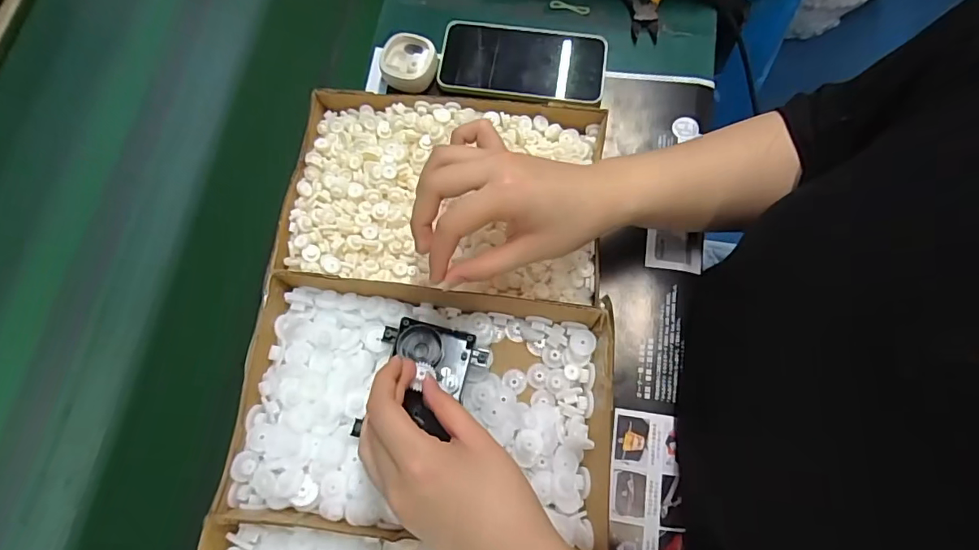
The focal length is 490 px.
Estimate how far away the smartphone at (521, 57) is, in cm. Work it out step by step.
Edges: (441, 55), (605, 71)
True size across the view ≈ 16.4 cm
Apparent size = sqrt((605 - 441)^2 + (71 - 55)^2) = 165 px
Distance = focal length * true size / apparent size = 490 * 16.4 / 165 = 48.7 cm
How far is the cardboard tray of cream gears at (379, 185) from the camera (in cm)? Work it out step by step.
Edges: (287, 213), (594, 247)
True size across the view ≈ 26.5 cm
Apparent size = sqrt((594 - 287)^2 + (247 - 213)^2) = 309 px
Distance = focal length * true size / apparent size = 490 * 26.5 / 309 = 42.0 cm
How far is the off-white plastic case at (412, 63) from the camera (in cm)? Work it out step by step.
Edges: (408, 33), (408, 93)
True size across the view ≈ 5.9 cm
Apparent size = 93 - 33 = 60 px
Distance = focal length * true size / apparent size = 490 * 5.9 / 60 = 48.2 cm
